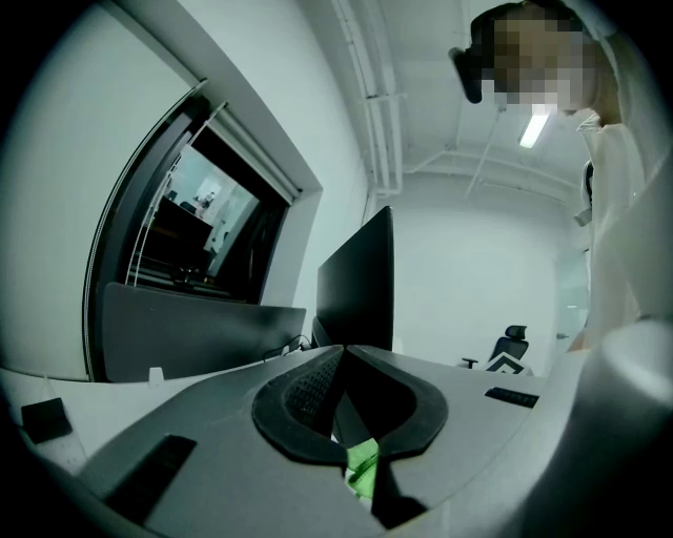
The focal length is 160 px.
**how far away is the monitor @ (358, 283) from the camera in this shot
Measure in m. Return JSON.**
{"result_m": 0.24}

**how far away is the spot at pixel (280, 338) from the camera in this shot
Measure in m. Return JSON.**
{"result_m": 0.69}

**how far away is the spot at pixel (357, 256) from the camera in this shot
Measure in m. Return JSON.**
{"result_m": 0.25}

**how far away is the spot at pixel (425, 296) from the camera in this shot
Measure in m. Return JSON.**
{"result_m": 1.91}

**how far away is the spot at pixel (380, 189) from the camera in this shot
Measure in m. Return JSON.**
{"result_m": 2.16}

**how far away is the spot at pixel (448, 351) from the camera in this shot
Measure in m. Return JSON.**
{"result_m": 1.65}

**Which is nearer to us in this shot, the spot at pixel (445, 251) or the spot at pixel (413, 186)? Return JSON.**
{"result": "spot at pixel (445, 251)"}

